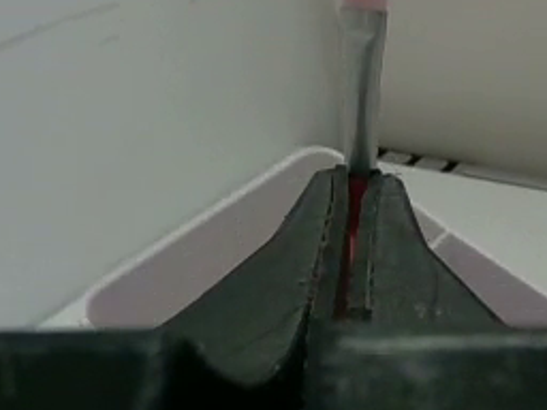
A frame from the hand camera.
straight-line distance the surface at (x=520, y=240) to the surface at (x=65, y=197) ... 24 cm
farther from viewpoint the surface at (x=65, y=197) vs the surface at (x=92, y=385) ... the surface at (x=65, y=197)
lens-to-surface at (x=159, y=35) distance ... 49 cm
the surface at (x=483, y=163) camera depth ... 57 cm
